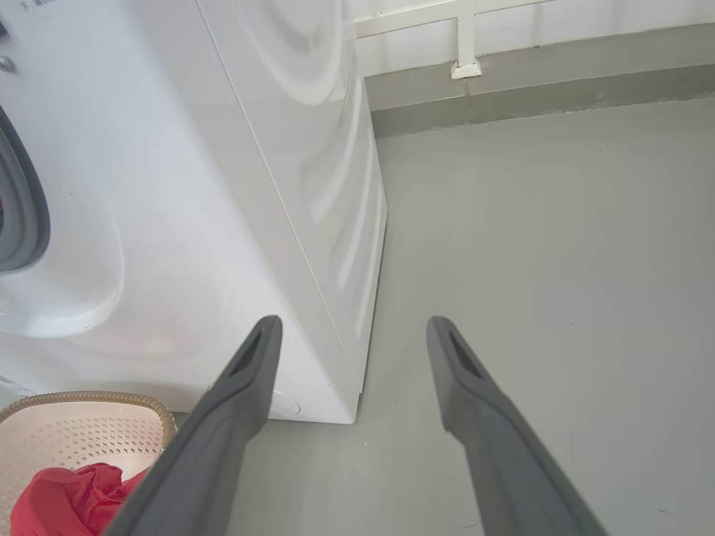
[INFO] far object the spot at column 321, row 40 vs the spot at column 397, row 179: The spot at column 397, row 179.
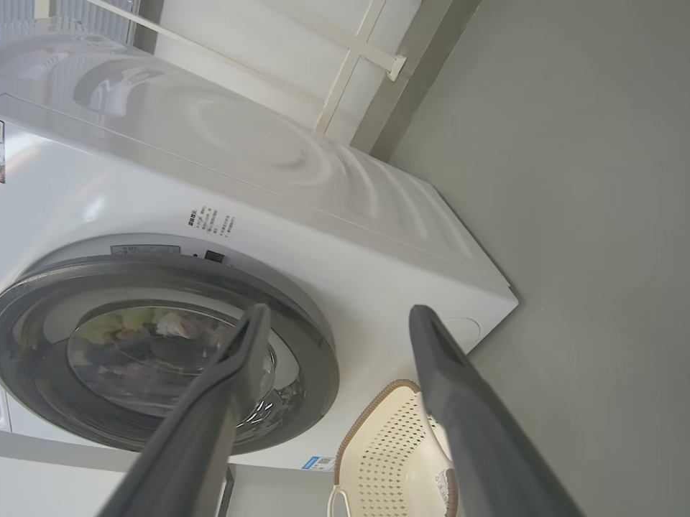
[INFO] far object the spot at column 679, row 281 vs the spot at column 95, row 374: The spot at column 95, row 374.
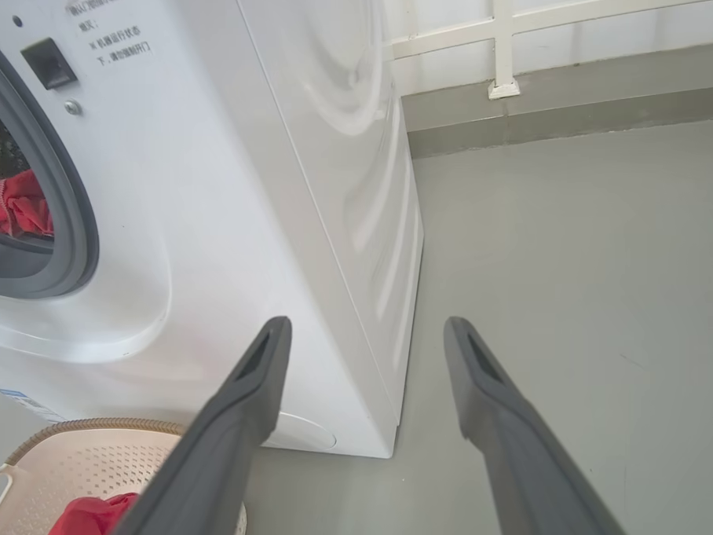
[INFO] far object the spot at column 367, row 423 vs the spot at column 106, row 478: The spot at column 106, row 478.
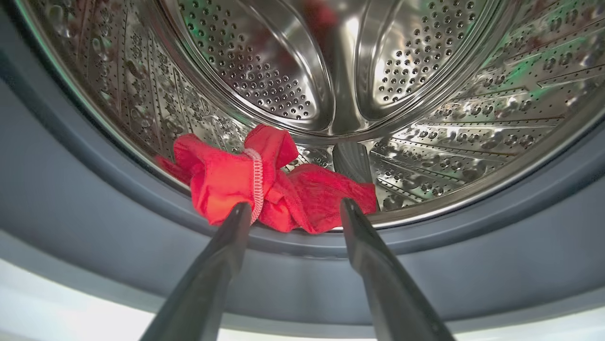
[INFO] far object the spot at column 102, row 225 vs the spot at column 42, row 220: The spot at column 102, row 225.
